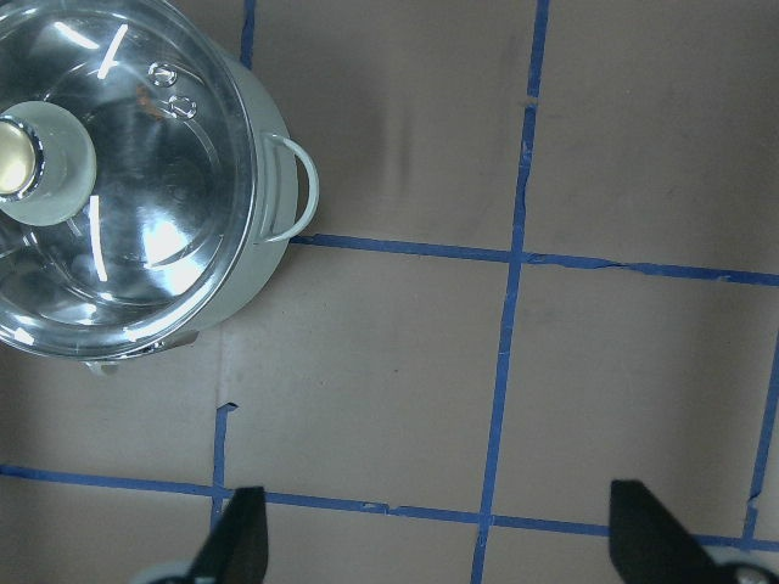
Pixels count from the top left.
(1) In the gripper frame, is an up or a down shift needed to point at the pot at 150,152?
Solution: Move the gripper up.
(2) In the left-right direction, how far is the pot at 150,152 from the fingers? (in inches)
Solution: 8.0in to the left, more or less.
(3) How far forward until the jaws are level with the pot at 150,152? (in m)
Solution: Approx. 0.302m.
